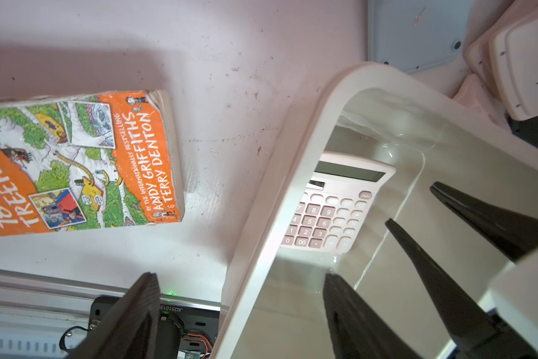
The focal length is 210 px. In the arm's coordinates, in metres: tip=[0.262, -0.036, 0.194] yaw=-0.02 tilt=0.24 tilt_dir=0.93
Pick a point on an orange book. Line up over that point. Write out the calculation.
Orange book: at (70, 163)
Where the gripper would land: (232, 169)
Offset right in the image ≈ -0.149 m
Offset up in the image ≈ 0.027 m
Image right, in the arm's axes = (cos(yaw), sin(yaw)) = (cos(-0.02), sin(-0.02)) = (1.000, -0.020)
Image up, in the arm's axes = (-sin(yaw), cos(yaw)) = (0.020, 1.000)
Move = offset right × image right + offset up × image up = -0.149 × (1.000, -0.020) + 0.027 × (0.020, 1.000) = (-0.148, 0.030) m
Goal = tip + move = (0.262, -0.036) + (-0.148, 0.030) = (0.114, -0.006) m
Length of the move = √((-0.148)² + 0.030²) = 0.151 m
Lined up to begin with (within 0.02 m)? 0.151 ≥ 0.02, so no
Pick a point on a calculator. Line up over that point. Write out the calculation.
Calculator: at (346, 183)
Where the gripper would land: (232, 169)
Offset right in the image ≈ 0.137 m
Offset up in the image ≈ -0.012 m
Image right, in the arm's axes = (cos(yaw), sin(yaw)) = (cos(-0.02), sin(-0.02)) = (1.000, -0.020)
Image up, in the arm's axes = (-sin(yaw), cos(yaw)) = (0.020, 1.000)
Move = offset right × image right + offset up × image up = 0.137 × (1.000, -0.020) + (-0.012) × (0.020, 1.000) = (0.137, -0.015) m
Goal = tip + move = (0.262, -0.036) + (0.137, -0.015) = (0.399, -0.051) m
Length of the move = √(0.137² + (-0.015)²) = 0.138 m
Lined up to begin with (within 0.02 m)? 0.138 ≥ 0.02, so no
